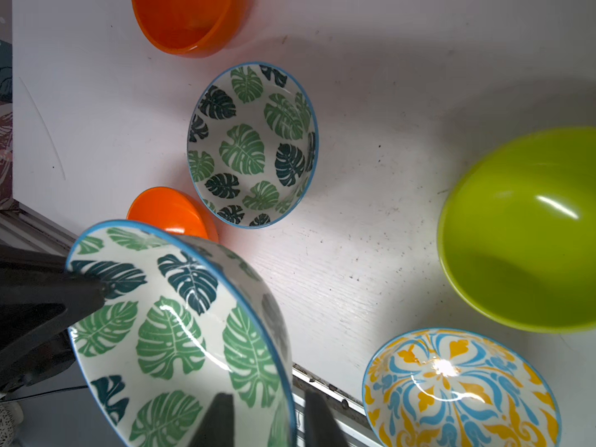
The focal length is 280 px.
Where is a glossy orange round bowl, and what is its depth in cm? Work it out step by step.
Location: (188, 28)
Edges: (141, 28), (237, 28)
Size in pixels = 237 − 141 = 96 px
Actual size ≈ 8.3 cm
Distance from the camera = focal length × actual size / size in pixels = 280 × 8.3 / 96 = 24.2 cm
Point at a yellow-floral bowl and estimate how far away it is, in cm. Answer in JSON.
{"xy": [464, 416], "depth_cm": 24.0}
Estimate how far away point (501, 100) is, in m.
0.20
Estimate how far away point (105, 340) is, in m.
0.14
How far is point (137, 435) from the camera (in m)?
0.14
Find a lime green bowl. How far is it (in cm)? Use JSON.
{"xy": [554, 222], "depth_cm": 19.3}
